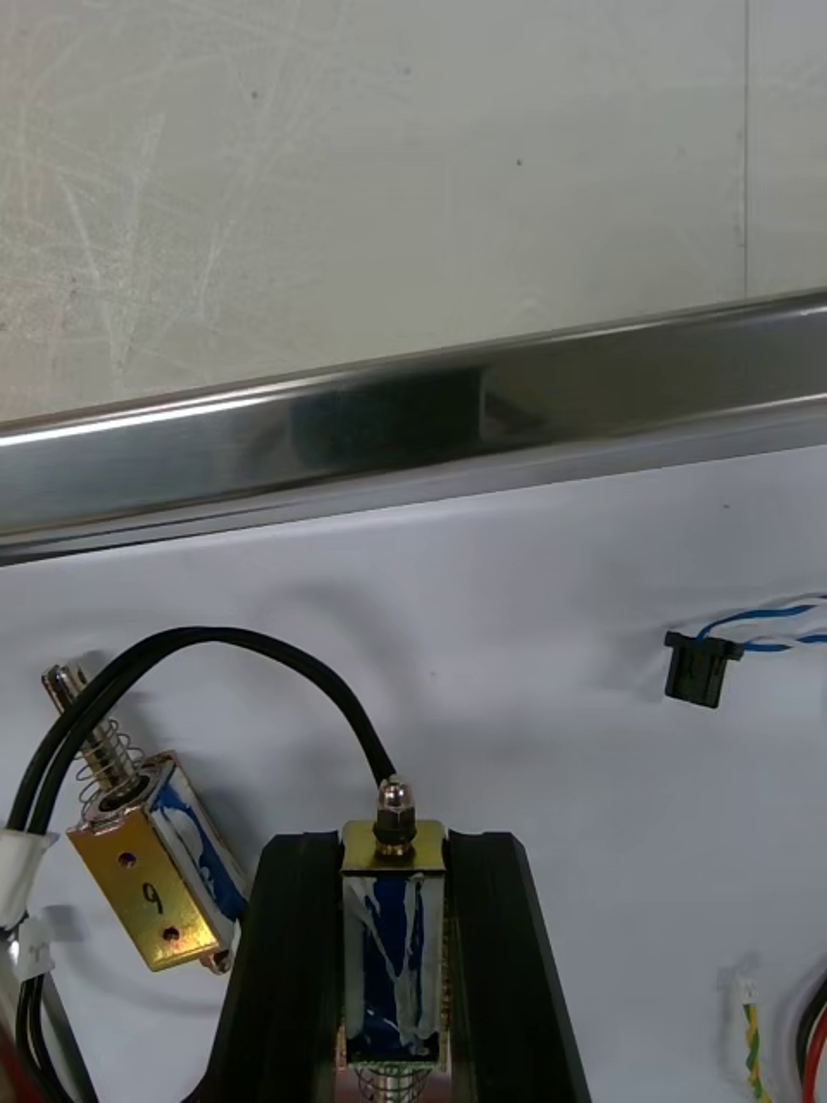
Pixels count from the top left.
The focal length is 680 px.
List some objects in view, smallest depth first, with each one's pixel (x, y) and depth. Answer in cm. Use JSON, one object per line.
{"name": "black connector", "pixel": [696, 673], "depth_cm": 10.7}
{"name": "blue wire", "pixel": [795, 610], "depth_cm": 11.1}
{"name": "black cable", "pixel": [35, 1010], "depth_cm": 12.5}
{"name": "yellow-green wire", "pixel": [752, 1036], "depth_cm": 13.6}

